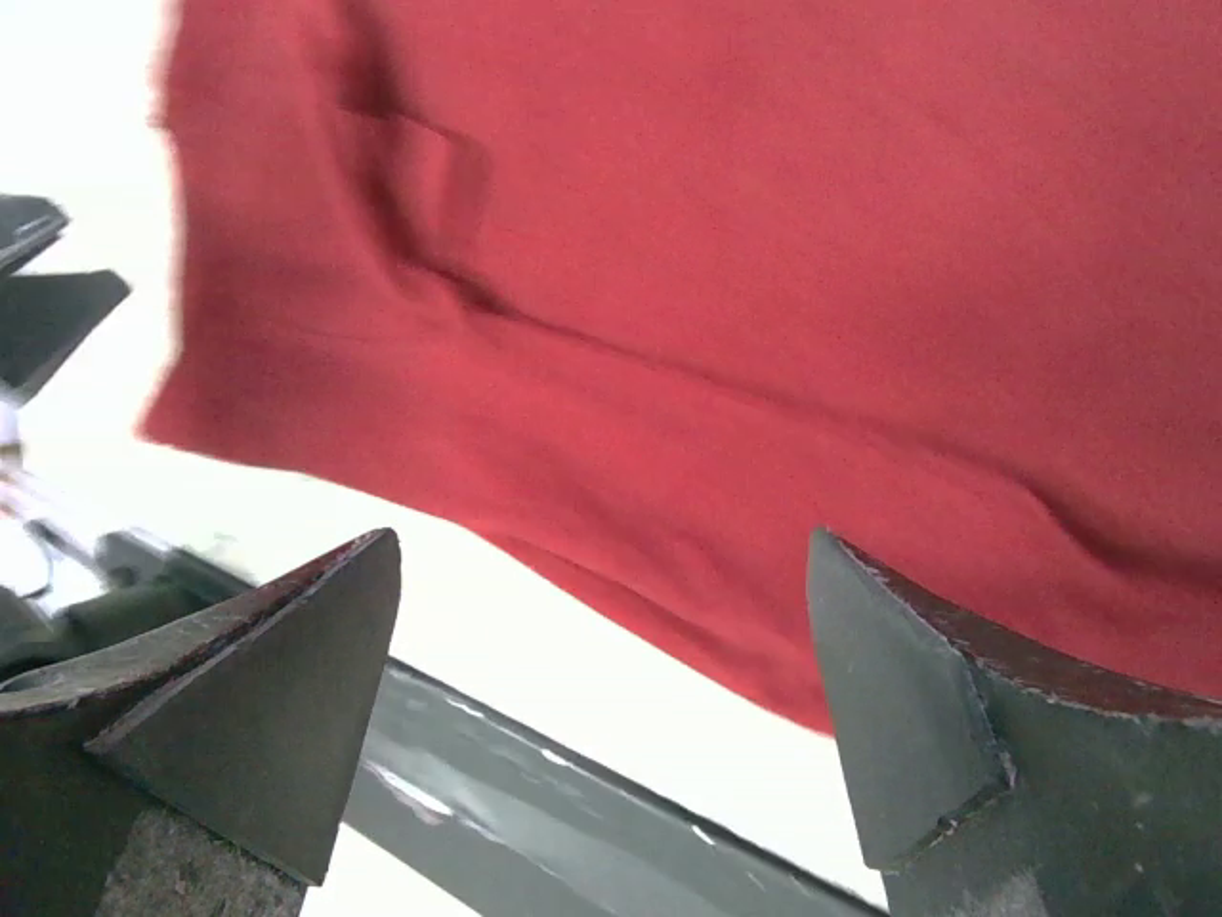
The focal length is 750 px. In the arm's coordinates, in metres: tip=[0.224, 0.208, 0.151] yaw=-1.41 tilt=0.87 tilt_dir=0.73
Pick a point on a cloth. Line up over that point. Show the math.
Cloth: pixel (652, 291)
Going straight down, the gripper lands at: (828, 449)
Gap right in the image ≈ -0.070 m
Gap up in the image ≈ 0.056 m
Image right, in the arm's axes = (cos(yaw), sin(yaw)) = (cos(-1.41), sin(-1.41)) = (0.160, -0.987)
Image up, in the arm's axes = (-sin(yaw), cos(yaw)) = (0.987, 0.160)
Move = gap right × image right + gap up × image up = -0.070 × (0.160, -0.987) + 0.056 × (0.987, 0.160) = (0.044, 0.078) m
Goal = tip + move = (0.224, 0.208) + (0.044, 0.078) = (0.268, 0.286) m
Length of the move = √(0.044² + 0.078²) = 0.090 m
Lined up already (within 0.02 m)? 0.090 ≥ 0.02, so no
